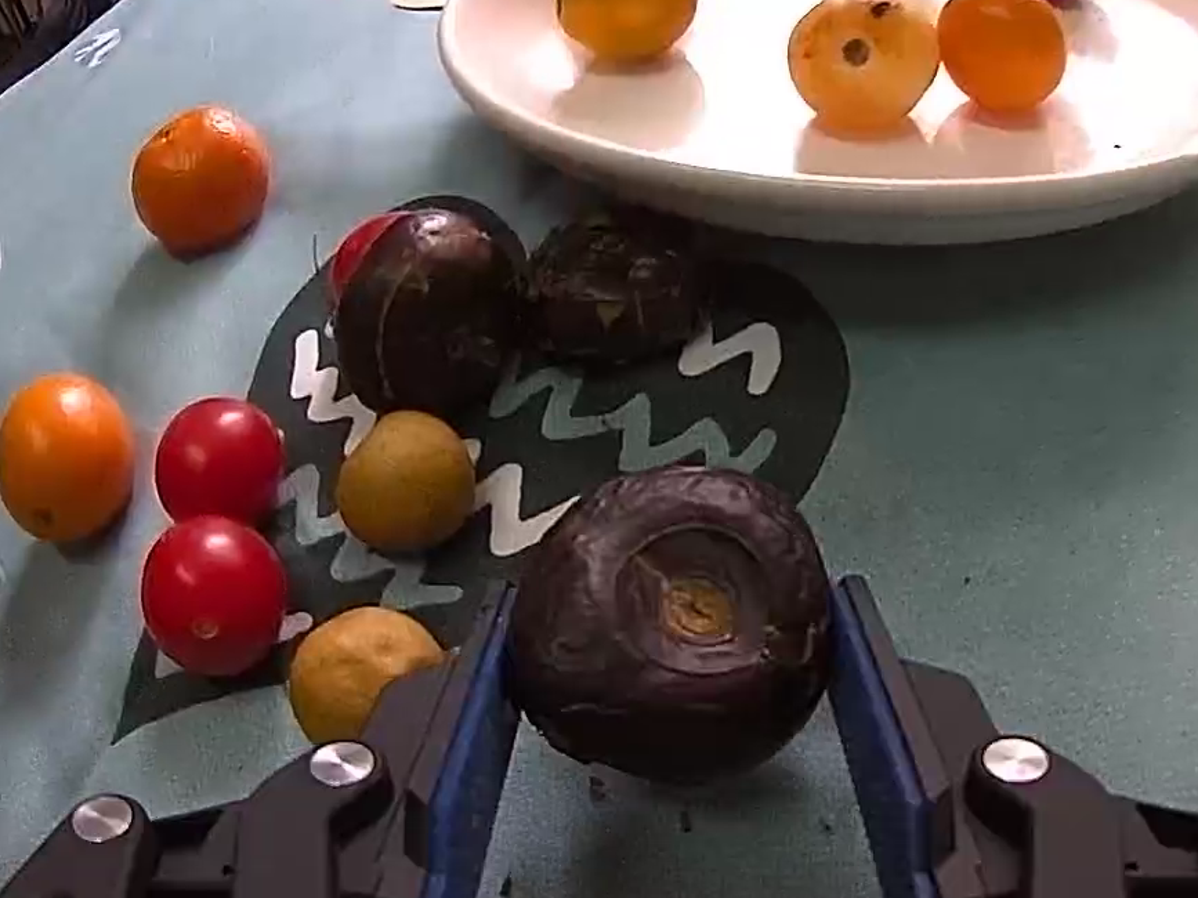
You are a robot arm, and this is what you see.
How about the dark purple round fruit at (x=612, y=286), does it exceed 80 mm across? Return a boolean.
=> False
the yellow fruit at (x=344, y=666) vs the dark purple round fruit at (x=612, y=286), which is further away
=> The dark purple round fruit.
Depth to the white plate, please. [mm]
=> 217 mm.
